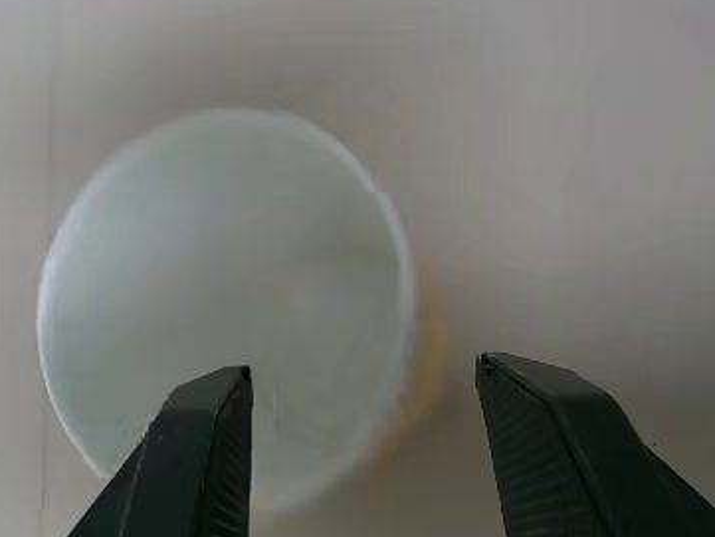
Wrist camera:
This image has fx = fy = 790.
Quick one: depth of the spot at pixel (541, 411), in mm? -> ~82 millimeters.
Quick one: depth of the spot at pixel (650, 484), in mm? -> ~70 millimeters.
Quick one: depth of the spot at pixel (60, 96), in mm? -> ~264 millimeters.
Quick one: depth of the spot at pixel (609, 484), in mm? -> ~70 millimeters.
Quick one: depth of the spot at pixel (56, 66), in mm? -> ~266 millimeters.
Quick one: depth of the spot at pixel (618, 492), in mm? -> ~69 millimeters.
